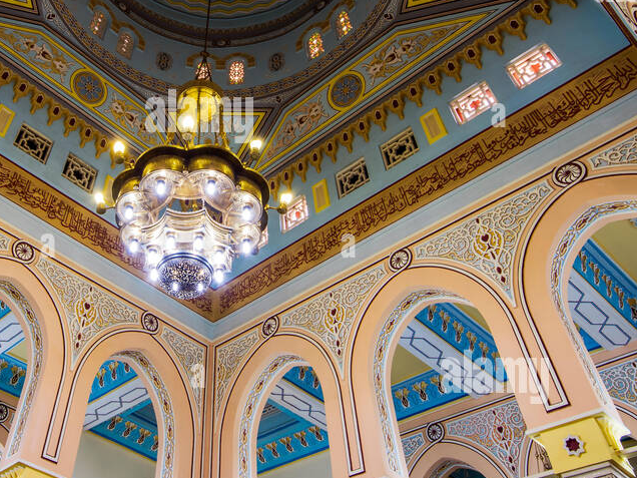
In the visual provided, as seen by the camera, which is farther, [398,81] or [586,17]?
[398,81]

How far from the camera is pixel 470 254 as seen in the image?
6.99 metres

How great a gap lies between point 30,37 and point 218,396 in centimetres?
554

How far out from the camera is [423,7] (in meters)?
8.11

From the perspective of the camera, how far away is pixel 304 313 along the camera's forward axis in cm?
803

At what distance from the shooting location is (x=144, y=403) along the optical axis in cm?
1094

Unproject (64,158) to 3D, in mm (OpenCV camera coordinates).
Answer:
(-3502, -1086, 7768)

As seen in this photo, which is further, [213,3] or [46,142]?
[213,3]

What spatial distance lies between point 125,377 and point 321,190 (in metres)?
4.51

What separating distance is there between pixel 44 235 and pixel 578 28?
21.8ft

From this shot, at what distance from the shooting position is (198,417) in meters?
7.99

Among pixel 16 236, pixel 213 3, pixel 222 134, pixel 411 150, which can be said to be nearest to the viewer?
pixel 222 134

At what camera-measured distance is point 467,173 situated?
741 cm

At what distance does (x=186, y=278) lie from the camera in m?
4.53

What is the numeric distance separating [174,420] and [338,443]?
2.14 meters

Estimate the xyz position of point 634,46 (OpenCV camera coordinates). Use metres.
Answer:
(3.11, -1.98, 6.62)

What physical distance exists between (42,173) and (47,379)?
2649 mm

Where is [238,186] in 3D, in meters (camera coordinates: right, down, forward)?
(-0.66, -0.43, 4.84)

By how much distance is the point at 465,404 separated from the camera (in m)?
10.2

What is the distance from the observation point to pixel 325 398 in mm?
7289

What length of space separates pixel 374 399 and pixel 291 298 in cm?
182

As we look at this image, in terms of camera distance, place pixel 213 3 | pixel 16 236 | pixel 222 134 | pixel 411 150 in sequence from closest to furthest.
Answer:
pixel 222 134, pixel 16 236, pixel 411 150, pixel 213 3
